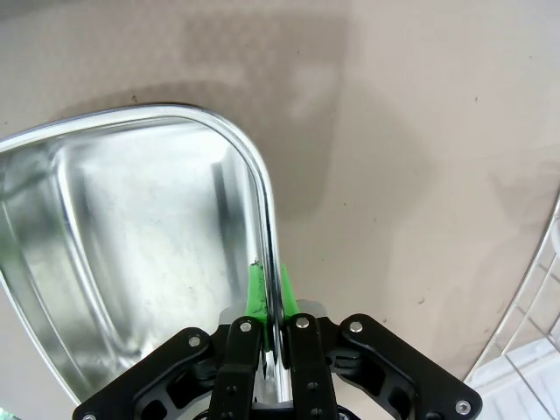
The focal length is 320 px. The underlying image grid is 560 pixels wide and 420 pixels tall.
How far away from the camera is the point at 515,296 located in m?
0.19

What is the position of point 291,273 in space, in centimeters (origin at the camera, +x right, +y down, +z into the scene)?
(0.6, 3.0, 17.0)

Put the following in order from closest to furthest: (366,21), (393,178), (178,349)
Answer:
1. (178,349)
2. (366,21)
3. (393,178)

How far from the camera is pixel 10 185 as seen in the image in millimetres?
135

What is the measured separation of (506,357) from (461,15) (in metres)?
0.26

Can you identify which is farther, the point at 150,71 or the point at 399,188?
the point at 399,188

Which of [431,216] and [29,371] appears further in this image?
[29,371]

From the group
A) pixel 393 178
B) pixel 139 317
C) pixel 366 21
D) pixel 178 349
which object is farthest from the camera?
pixel 139 317

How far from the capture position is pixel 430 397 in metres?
0.07

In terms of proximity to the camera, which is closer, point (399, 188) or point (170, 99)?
point (170, 99)

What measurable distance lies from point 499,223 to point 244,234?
0.15m

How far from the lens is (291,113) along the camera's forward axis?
13.8cm

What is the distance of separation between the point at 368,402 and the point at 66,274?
0.24m

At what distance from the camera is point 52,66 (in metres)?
0.12

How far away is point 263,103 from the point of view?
0.445ft

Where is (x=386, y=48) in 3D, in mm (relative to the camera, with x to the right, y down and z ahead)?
(48, -77, 126)

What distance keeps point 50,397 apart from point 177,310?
235mm

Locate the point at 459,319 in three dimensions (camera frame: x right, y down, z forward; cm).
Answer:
(12.6, 7.2, 19.2)

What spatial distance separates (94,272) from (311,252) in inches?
4.87

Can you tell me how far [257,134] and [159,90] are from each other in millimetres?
50

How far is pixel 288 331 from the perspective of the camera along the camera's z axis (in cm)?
10.3

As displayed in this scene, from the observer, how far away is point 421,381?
7.5cm

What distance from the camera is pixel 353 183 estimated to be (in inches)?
5.96
